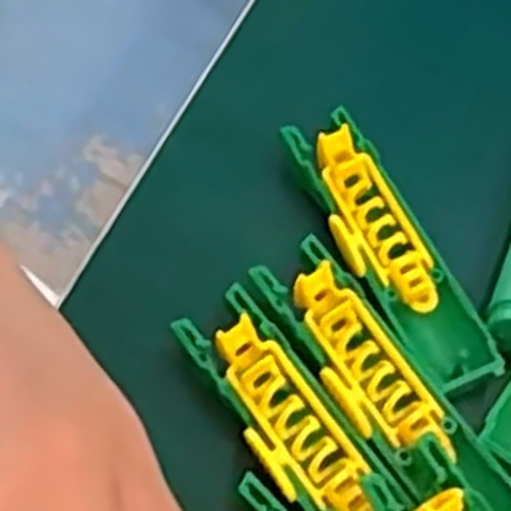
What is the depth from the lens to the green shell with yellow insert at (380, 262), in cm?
22.9
